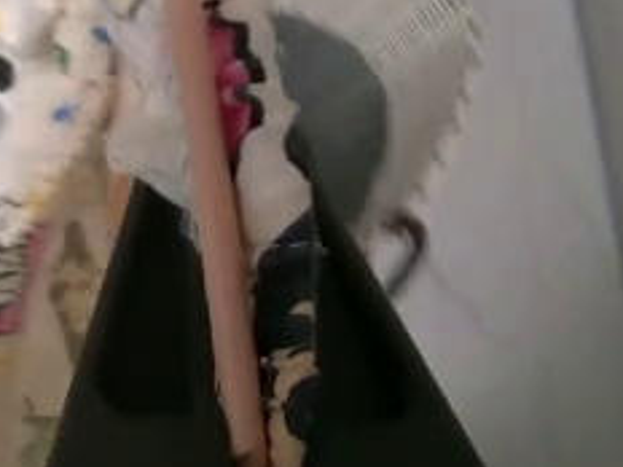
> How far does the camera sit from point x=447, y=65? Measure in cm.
88.6 cm.
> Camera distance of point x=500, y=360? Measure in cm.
It's 134.2 cm away.
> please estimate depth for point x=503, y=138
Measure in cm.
Somewhere near 141.8 cm.
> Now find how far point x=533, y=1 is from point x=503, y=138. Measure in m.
They're about 0.248 m apart.
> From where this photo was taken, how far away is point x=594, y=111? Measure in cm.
The depth is 150.2 cm.
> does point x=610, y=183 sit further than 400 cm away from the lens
no
